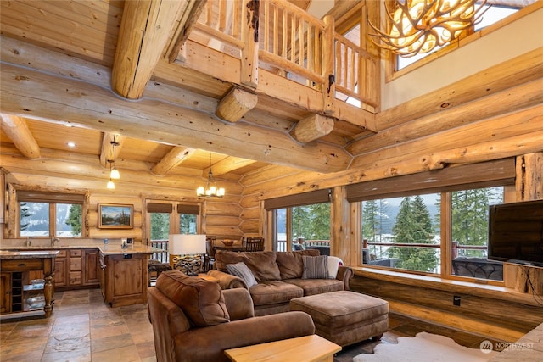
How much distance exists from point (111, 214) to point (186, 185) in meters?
1.90

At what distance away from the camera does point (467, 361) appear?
9.05ft

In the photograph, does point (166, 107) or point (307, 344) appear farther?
point (166, 107)

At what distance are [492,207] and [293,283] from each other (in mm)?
2643

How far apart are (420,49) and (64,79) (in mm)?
3874

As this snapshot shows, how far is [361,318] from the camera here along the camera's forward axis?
3135 millimetres

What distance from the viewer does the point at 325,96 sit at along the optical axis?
4.00 meters

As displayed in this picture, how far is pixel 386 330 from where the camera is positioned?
3.37 meters

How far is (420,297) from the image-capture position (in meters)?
4.04

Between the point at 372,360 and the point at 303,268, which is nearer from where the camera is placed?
the point at 372,360

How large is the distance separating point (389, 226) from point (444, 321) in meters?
1.50

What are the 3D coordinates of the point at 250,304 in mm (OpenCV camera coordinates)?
(-171, 1020, 2434)

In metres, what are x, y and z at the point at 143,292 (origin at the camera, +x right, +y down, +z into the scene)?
(-2.15, 1.87, 4.97)

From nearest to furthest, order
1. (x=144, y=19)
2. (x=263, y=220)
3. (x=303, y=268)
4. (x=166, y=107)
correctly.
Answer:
(x=144, y=19) < (x=166, y=107) < (x=303, y=268) < (x=263, y=220)

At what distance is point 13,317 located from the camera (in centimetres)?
401

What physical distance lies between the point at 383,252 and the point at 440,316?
4.21ft

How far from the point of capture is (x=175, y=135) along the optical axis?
11.4ft

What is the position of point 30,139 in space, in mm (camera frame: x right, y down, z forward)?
(-4208, -727, 5172)

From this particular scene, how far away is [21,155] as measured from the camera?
19.9 ft

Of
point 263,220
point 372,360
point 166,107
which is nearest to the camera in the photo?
point 372,360

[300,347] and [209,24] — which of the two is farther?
[209,24]

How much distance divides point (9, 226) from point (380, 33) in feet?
24.3

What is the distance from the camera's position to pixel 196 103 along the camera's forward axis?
3.59 metres
